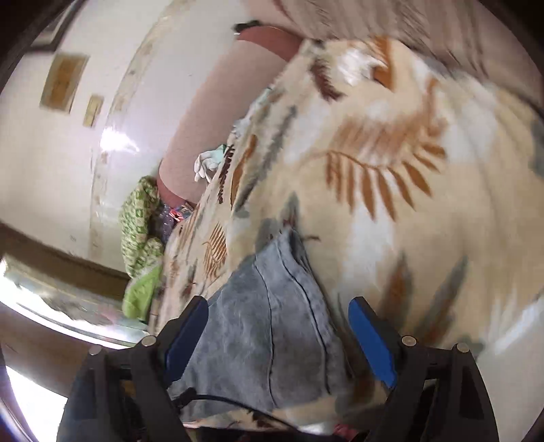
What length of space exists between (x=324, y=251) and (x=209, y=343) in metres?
0.238

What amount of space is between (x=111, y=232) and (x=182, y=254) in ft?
3.014

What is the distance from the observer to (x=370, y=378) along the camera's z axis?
0.392 ft

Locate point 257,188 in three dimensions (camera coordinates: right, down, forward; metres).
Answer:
(-0.030, -0.084, 0.334)

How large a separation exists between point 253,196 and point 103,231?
1.371 metres

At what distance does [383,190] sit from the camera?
153 millimetres

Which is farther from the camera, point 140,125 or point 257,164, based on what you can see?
point 140,125

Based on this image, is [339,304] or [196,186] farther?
[196,186]

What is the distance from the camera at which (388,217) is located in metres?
0.145

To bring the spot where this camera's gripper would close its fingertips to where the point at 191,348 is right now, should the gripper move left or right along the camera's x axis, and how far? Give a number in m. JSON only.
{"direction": "left", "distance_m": 0.041}

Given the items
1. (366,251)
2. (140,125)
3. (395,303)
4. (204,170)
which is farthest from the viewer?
(140,125)

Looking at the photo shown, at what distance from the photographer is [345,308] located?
6.12 inches

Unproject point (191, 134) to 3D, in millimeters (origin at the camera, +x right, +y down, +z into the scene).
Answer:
(-296, -369, 621)

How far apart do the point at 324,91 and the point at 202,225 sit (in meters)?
0.449

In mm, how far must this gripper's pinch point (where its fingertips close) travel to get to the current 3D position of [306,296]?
50

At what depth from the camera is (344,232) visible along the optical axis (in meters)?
0.177

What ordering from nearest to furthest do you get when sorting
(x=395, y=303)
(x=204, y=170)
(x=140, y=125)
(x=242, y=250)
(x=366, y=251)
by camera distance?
(x=395, y=303), (x=366, y=251), (x=242, y=250), (x=204, y=170), (x=140, y=125)

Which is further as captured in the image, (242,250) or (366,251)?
(242,250)

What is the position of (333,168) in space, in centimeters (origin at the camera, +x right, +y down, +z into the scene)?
(6.2, -7.7, 21.0)

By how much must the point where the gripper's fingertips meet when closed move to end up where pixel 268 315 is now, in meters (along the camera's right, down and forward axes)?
(-0.008, 0.040, 0.073)

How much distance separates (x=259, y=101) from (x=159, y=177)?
0.532 meters

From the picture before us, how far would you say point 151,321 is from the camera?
0.780 metres

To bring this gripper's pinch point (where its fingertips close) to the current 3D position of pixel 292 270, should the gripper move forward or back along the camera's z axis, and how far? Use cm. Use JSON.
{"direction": "forward", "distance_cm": 5.9}

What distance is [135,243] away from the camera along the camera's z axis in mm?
798

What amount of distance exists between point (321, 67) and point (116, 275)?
1672 millimetres

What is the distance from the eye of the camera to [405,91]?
140mm

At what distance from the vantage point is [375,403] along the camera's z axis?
0.357 feet
